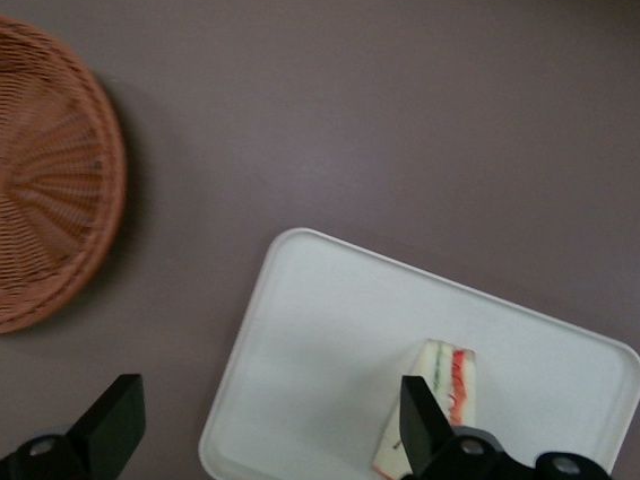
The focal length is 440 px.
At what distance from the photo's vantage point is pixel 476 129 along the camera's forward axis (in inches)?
17.04

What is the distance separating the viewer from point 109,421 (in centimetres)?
11.9

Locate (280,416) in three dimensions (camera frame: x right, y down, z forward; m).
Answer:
(-0.039, 0.175, 0.433)

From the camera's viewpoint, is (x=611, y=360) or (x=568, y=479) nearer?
(x=568, y=479)

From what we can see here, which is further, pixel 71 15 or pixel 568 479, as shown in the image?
pixel 71 15

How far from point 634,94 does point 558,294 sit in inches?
8.14

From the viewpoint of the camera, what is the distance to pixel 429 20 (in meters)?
0.434

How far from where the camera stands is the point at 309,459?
432 millimetres

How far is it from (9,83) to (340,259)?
37.3 cm

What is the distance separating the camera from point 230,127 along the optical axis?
0.438 metres

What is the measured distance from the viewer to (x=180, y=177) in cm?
43.8

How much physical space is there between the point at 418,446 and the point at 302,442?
34.4 cm

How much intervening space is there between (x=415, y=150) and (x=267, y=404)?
0.956 feet

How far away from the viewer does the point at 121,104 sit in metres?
0.439

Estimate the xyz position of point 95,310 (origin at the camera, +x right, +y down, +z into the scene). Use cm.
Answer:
(-22.9, 7.1, 43.8)

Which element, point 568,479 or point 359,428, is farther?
point 359,428

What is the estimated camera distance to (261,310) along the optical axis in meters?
0.433
